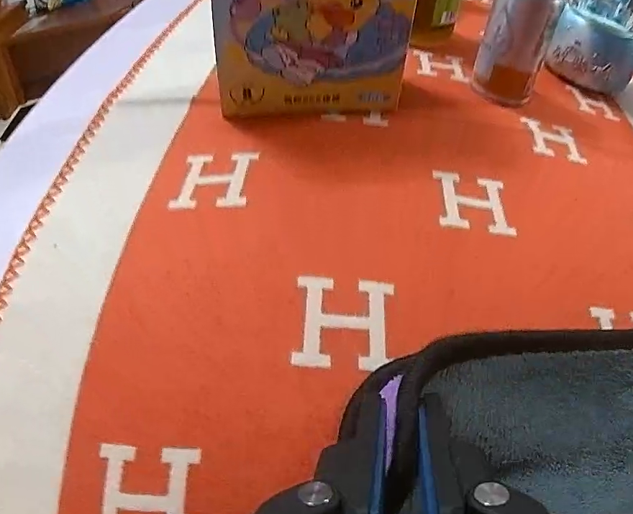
Is pixel (431,300) located more distant from the camera compared to pixel (553,467)?
Options: No | Yes
Yes
In terms of distance from the camera, does pixel (543,315) exceed pixel (410,110)?
Options: Yes | No
No
How far is pixel (313,198) from where the picture was taken?
Options: 100 cm | 25 cm | 50 cm | 12 cm
25 cm
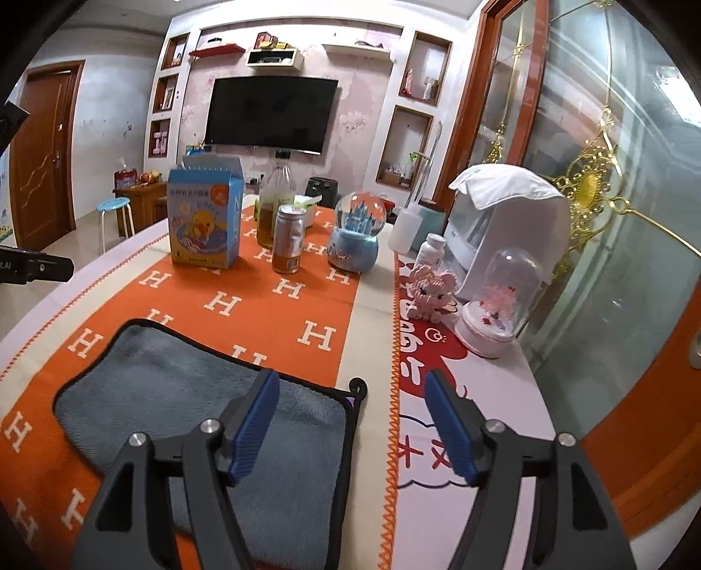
Is pixel (222,142) located more distant from the camera compared to pixel (449,421)?
Options: No | Yes
Yes
In terms of distance from the camera, does pixel (536,394) exceed pixel (266,391)?
Options: Yes | No
Yes
How far is pixel (331,90) from where the picture was taken?
Options: 712 cm | 158 cm | 431 cm | 261 cm
158 cm
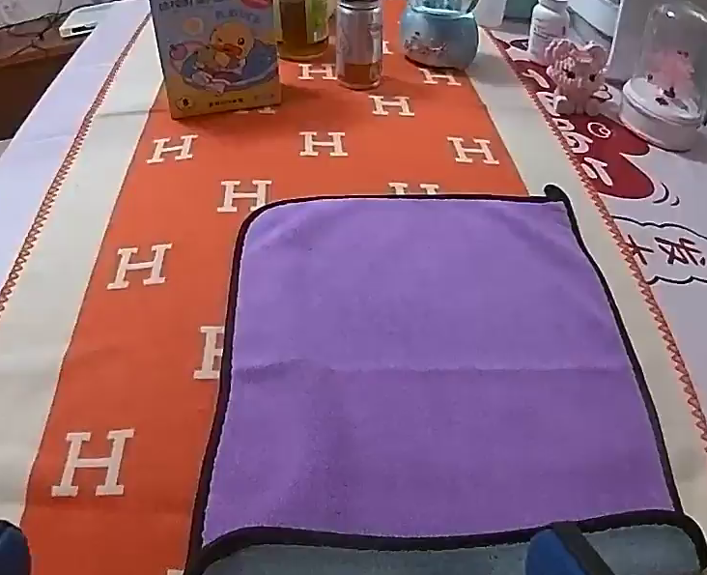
Is pixel (187,191) located more distant from the camera compared to pixel (254,107)?
Options: No | Yes
No
In terms of distance from the camera, does pixel (244,371) exceed pixel (381,512)?
Options: No | Yes
Yes
How far is pixel (575,569) from where the picture was taken?
Options: 6 cm | 9 cm
9 cm
